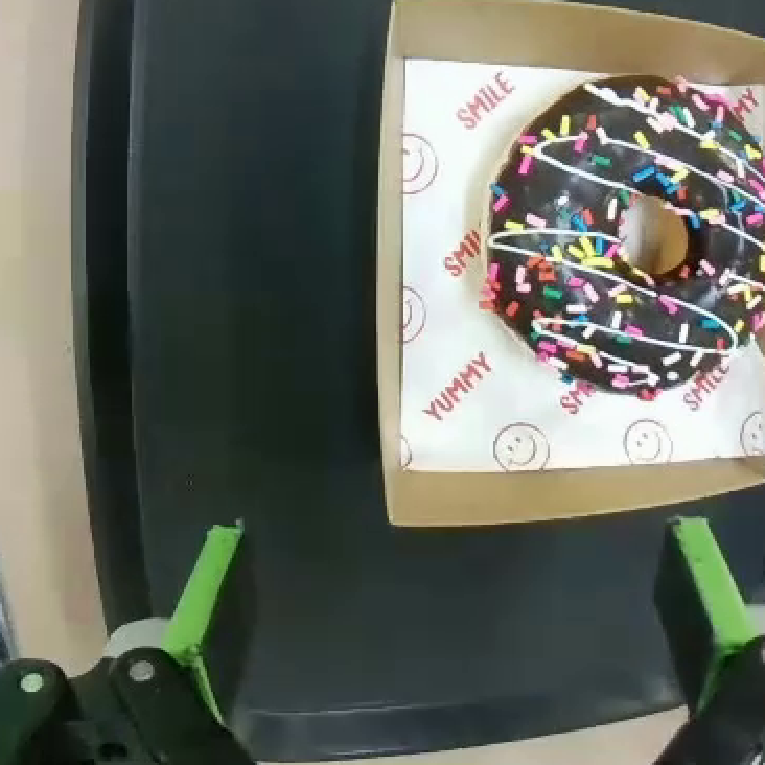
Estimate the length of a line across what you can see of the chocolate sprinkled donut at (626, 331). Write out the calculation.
Physical size ≈ 8.9 cm
Edge pixels: (607, 388), (664, 80)
Size in the image = √((664 - 607)² + (388 - 80)²) = 313 px
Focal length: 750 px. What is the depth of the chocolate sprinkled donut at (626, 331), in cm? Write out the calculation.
Distance = focal length × physical size / size in the image = 750 × 8.9 / 313 = 21.3 cm
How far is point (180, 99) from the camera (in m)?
0.21
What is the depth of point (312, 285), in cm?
22.6
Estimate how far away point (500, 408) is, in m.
0.23
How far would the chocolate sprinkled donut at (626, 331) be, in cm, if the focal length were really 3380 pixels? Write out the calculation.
Distance = focal length × physical size / size in the image = 3380 × 8.9 / 313 = 96.1 cm
